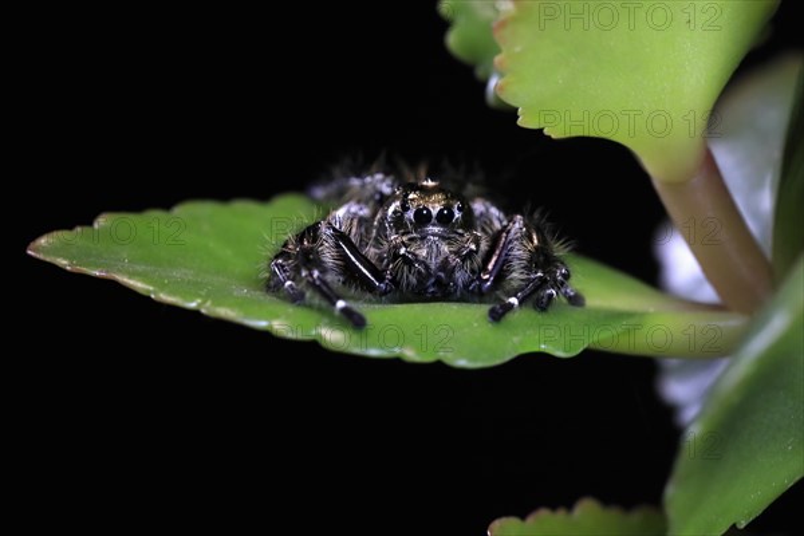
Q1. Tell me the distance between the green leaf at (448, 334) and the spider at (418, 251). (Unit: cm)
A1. I get 1.4 cm.

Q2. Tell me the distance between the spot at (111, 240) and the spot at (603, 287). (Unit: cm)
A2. I get 3.0 cm.

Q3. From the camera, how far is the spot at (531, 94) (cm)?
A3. About 10.6 cm.

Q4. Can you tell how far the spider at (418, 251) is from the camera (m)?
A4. It's about 0.115 m away.

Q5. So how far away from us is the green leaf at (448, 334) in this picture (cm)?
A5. Maybe 10.2 cm.

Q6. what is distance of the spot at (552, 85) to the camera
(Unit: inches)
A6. It's roughly 4.1 in from the lens.

